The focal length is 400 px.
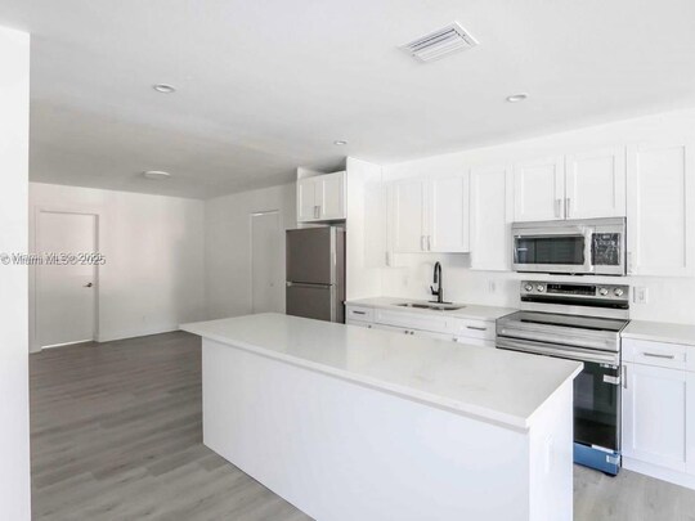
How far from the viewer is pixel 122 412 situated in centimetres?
348

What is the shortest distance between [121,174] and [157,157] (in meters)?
1.20

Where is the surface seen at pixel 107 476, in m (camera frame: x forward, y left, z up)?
(2.50, 1.48, -1.33)

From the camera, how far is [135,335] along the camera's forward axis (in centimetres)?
662

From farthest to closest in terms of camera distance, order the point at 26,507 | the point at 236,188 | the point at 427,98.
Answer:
the point at 236,188 > the point at 427,98 > the point at 26,507

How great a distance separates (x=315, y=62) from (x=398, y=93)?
643mm

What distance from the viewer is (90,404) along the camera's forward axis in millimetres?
3660

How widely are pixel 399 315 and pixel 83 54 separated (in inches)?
117

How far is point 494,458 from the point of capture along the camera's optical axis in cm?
145

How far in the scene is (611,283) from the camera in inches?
119

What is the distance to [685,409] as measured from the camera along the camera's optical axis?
239 cm

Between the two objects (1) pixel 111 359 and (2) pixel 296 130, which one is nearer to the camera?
(2) pixel 296 130

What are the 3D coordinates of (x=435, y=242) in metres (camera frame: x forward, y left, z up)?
(3.82, -0.83, 0.17)

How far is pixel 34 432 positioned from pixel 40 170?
10.6 feet

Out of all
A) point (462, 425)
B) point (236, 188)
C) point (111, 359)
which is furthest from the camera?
point (236, 188)

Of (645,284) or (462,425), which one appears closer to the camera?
(462,425)

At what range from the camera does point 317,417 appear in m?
2.08

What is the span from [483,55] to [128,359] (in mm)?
5222

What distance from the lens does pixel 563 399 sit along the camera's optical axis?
1.66 meters

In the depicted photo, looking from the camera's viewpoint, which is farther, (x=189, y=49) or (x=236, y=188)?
(x=236, y=188)

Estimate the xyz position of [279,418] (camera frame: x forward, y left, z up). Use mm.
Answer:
(2294, 383, -896)

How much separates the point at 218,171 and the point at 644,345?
15.0 feet

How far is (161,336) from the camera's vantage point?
21.8 ft
